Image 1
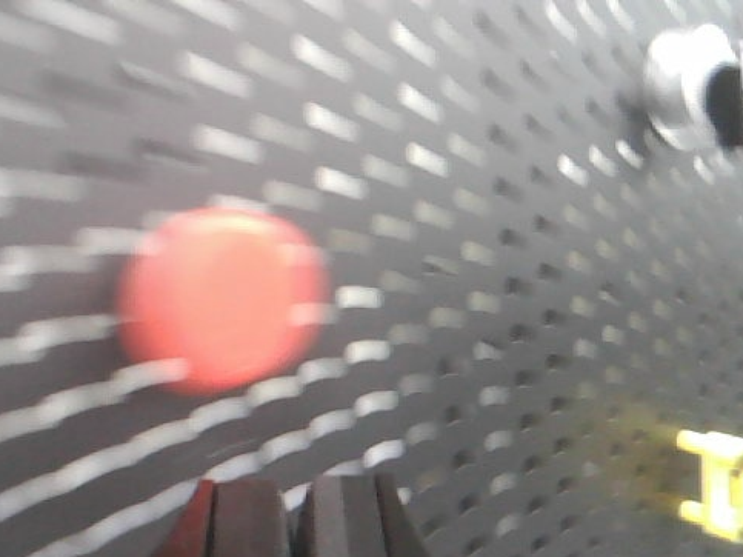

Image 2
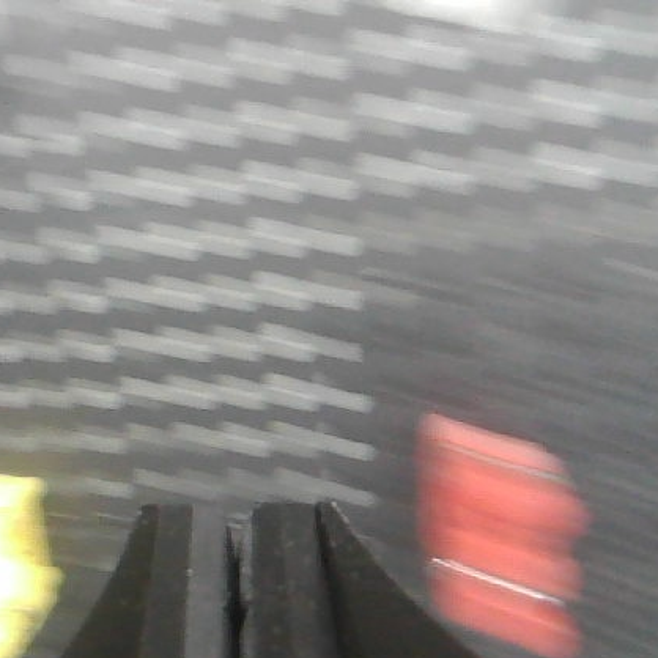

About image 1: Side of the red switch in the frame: left.
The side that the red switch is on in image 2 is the right.
